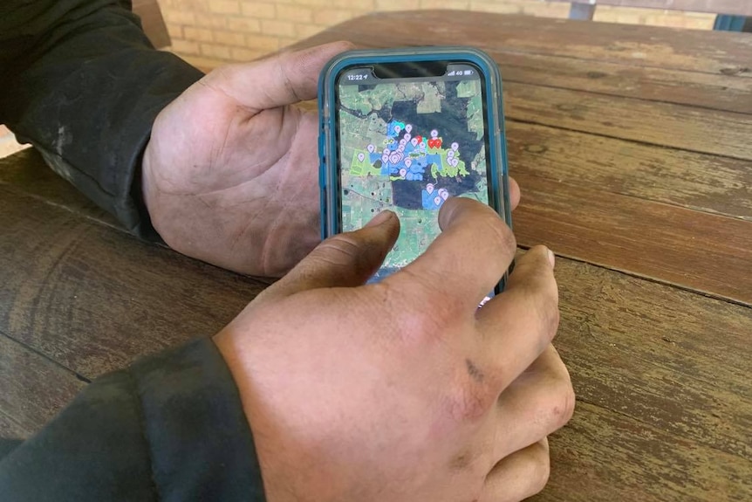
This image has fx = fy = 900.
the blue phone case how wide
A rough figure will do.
83 mm

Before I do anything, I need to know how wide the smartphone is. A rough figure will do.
95 mm

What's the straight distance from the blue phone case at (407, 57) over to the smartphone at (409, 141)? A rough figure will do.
40 mm

